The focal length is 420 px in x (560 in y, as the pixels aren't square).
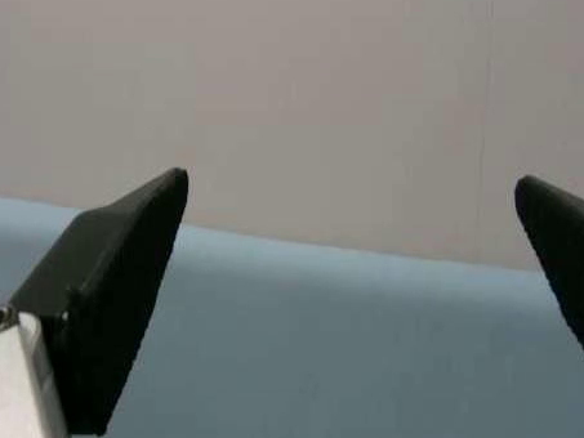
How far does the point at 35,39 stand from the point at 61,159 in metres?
0.202

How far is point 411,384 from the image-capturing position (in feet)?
1.073

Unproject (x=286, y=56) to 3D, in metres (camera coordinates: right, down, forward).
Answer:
(-0.009, -0.240, 0.811)

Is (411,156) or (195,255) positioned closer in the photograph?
(195,255)

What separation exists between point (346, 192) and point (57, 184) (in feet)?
2.063

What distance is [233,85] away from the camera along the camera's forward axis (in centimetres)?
83.8

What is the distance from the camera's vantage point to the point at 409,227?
0.804m

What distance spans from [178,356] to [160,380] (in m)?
0.024

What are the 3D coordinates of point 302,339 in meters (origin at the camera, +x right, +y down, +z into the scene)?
(0.009, 0.074, 0.351)

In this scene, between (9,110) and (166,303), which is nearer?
(166,303)

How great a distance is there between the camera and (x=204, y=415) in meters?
0.370

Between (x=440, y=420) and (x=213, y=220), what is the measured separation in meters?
0.623

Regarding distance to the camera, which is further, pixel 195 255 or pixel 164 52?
pixel 164 52

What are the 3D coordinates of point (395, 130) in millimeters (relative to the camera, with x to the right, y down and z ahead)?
(199, -128, 789)

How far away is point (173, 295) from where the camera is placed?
1.257 ft

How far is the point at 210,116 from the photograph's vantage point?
0.855 meters

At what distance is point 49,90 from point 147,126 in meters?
0.238

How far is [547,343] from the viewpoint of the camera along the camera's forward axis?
30.4cm

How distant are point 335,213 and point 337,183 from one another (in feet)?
0.145

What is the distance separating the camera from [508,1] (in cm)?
71.9

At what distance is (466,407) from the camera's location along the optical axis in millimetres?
317
